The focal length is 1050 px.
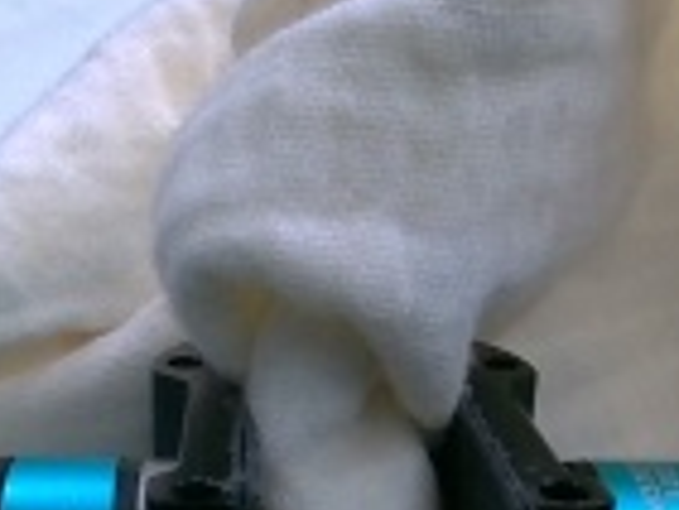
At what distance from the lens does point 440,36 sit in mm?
100

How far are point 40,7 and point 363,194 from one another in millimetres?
318

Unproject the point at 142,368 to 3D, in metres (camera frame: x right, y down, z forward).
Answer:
(-0.024, 0.014, 0.123)

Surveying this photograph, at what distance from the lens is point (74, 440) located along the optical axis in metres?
0.125

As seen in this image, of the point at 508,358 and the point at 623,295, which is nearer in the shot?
the point at 508,358

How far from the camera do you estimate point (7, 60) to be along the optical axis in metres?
0.349

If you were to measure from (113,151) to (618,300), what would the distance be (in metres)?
0.081

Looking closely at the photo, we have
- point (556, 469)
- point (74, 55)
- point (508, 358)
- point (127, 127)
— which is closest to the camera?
point (556, 469)

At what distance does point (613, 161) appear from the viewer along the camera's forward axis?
0.472 feet

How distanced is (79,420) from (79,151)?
0.048 metres

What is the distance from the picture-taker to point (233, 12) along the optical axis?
0.171 meters

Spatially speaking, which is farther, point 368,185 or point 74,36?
point 74,36

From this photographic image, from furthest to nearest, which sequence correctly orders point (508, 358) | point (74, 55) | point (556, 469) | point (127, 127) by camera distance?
point (74, 55)
point (127, 127)
point (508, 358)
point (556, 469)

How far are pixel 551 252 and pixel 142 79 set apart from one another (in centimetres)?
7.3

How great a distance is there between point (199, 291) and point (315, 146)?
0.017 meters

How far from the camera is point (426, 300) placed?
0.313 feet

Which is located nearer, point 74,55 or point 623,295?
point 623,295

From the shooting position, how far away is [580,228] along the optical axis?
0.139 metres

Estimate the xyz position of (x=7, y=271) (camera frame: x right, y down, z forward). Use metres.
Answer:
(-0.044, 0.002, 0.136)

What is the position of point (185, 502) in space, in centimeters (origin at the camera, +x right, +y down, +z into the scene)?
(-1.1, 1.8, 7.5)

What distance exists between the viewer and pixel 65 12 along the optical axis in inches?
15.03

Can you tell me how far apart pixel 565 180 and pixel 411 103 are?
0.031m

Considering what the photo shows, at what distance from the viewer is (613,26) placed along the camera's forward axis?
124 mm
